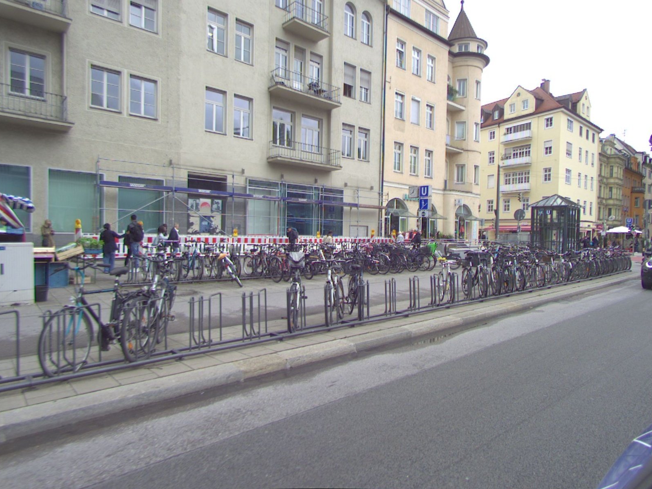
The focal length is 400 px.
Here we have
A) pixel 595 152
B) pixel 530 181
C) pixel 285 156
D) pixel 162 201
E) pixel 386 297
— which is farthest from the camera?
pixel 595 152

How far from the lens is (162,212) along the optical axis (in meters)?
19.4

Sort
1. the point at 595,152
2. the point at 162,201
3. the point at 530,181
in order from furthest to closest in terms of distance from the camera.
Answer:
1. the point at 595,152
2. the point at 530,181
3. the point at 162,201

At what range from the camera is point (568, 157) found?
53419 mm

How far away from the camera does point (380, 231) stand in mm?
29322

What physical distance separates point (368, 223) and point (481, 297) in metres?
19.6

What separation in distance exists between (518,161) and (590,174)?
40.3 ft

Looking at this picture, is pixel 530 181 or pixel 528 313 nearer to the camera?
pixel 528 313

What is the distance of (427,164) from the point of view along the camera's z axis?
33.6 meters

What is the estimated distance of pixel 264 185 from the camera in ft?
71.2

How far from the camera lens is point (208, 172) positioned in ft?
68.1

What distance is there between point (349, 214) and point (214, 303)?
20.0m

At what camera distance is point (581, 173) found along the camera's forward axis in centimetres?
5698

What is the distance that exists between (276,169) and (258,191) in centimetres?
162

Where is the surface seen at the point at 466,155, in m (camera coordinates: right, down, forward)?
(12.80, -7.76, 36.82)

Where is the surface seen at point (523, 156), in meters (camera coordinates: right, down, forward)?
(27.17, -11.72, 55.89)

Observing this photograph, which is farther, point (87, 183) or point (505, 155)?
point (505, 155)

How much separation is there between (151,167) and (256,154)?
585 cm

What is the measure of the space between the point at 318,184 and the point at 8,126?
1551 centimetres

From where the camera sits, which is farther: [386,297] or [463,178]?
[463,178]

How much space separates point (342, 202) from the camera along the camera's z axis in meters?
25.7

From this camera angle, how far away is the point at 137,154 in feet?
60.6

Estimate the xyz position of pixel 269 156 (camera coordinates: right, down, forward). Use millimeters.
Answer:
(-3265, -4847, 23021)
